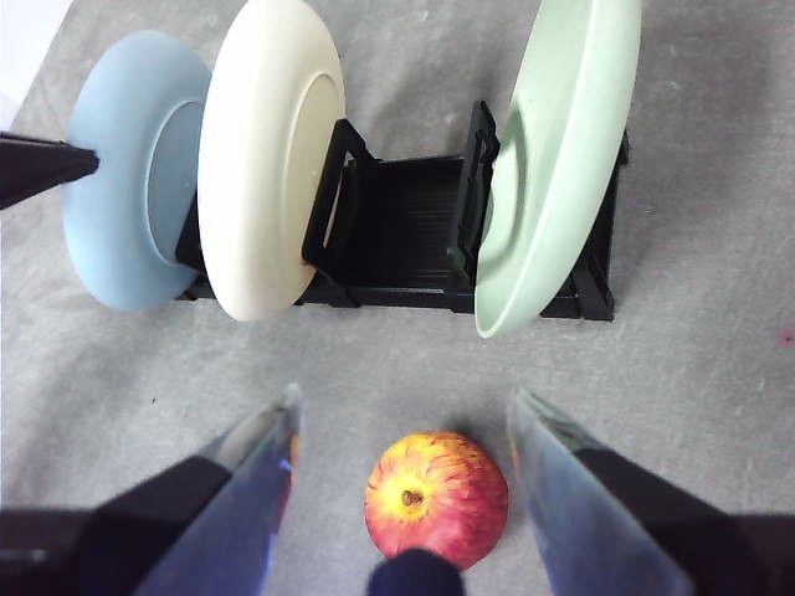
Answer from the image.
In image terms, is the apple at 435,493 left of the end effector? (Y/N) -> N.
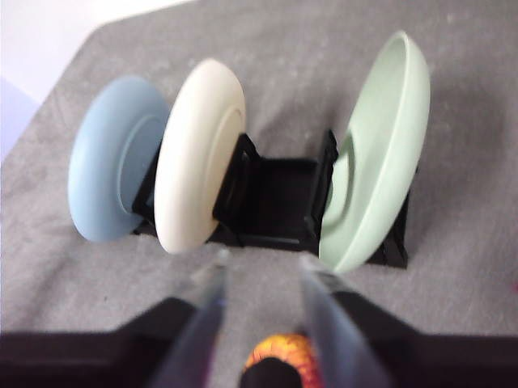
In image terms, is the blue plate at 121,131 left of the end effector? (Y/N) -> Y.
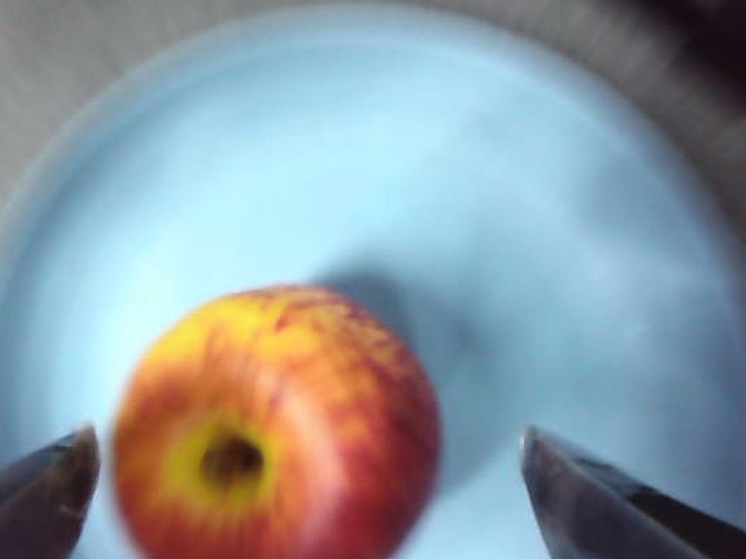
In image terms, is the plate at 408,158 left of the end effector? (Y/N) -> N.
